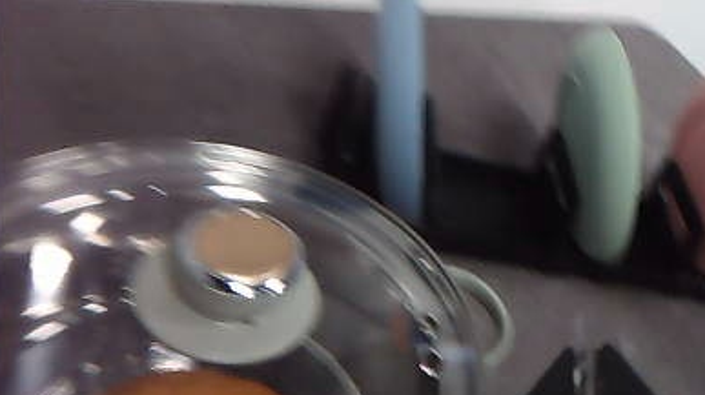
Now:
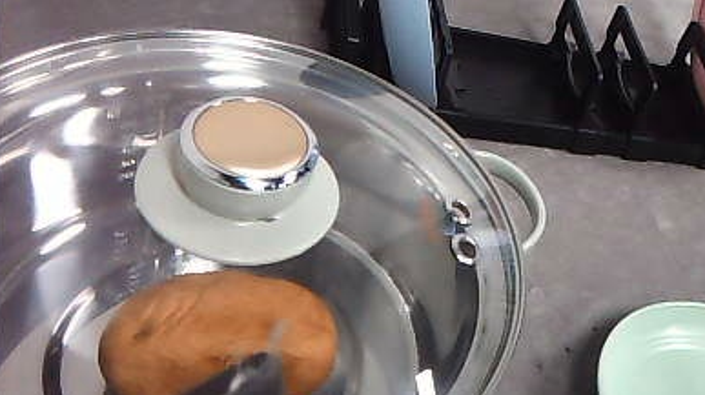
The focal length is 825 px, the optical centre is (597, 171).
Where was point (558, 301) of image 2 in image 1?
out of view
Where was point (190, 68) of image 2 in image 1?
[194, 177]
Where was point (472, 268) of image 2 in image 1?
[435, 380]
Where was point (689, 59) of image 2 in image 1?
[663, 192]
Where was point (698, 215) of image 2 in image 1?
[662, 343]
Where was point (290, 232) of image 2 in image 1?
[268, 335]
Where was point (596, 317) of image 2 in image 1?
out of view
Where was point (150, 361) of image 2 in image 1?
out of view
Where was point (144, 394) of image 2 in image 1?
out of view
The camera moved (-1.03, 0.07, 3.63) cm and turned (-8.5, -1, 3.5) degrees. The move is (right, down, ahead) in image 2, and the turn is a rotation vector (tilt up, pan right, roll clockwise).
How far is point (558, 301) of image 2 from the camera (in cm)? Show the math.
In image 1: out of view, so can't triangulate
Estimated depth ≈ 56.2 cm
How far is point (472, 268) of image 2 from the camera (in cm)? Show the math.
In image 1: (435, 380)
Lens distortion: small
With the camera's turn undone = (435, 380) rotated by (8.5, 1, -3.5) degrees = (463, 262)
Shift in x = 463 − 472 = -9 px, too small to triangulate
Estimated depth ≈ 37.6 cm
